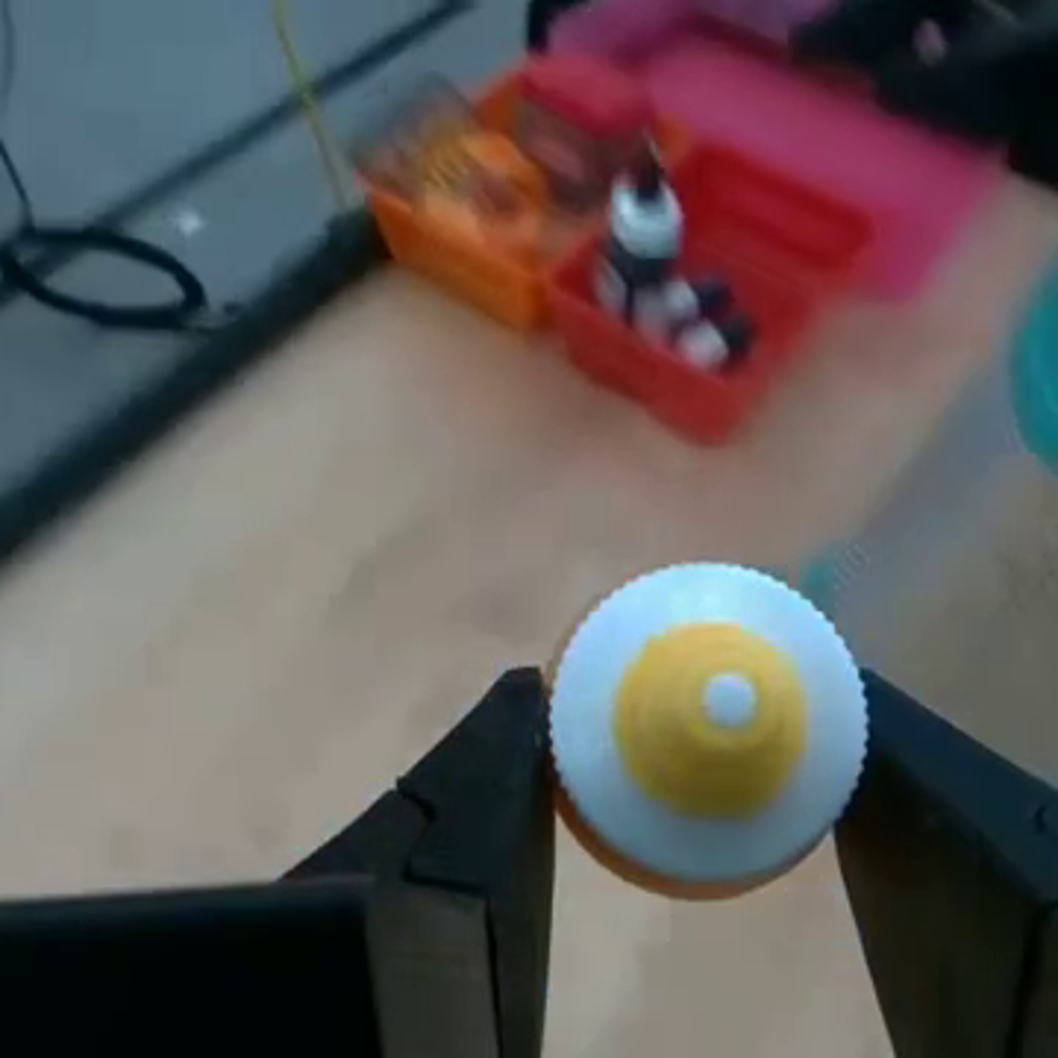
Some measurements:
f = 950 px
A straight line from the small orange bottle near (706,721) to the cap near (686,871) would be 14 mm long.
For the cap, the width is 28 mm.
The distance from the camera to the small orange bottle is 75 mm.
